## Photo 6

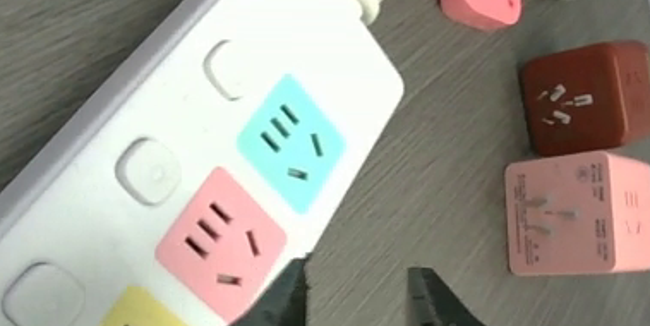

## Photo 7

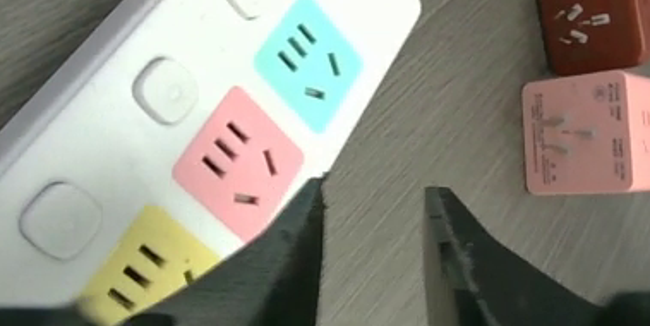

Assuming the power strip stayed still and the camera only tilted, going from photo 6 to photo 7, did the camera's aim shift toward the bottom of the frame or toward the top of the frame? toward the bottom of the frame
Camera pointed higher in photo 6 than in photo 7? yes
